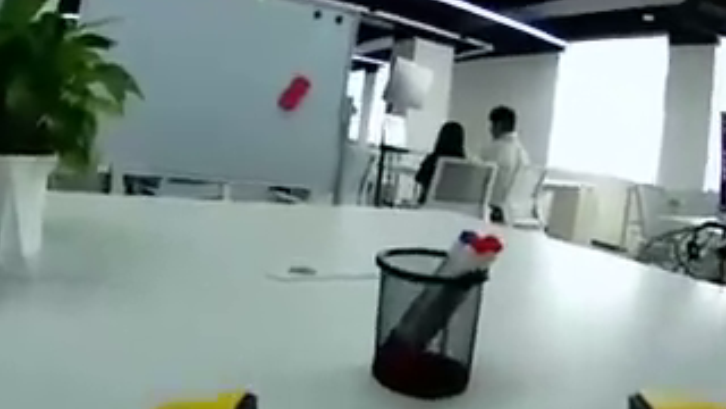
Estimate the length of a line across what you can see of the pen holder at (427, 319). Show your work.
Physical size: about 7.5 cm
Edges: (377, 315), (475, 332)
Apparent size = sqrt((475 - 377)^2 + (332 - 315)^2) = 99 px
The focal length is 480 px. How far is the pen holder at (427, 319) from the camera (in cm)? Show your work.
Depth = focal length * physical size / apparent size = 480 * 7.5 / 99 = 36.4 cm
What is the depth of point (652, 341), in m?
0.500
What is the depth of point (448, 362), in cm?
34.6
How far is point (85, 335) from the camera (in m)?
0.324
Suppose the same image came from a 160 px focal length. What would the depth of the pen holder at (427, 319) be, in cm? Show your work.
Depth = focal length * physical size / apparent size = 160 * 7.5 / 99 = 12.1 cm
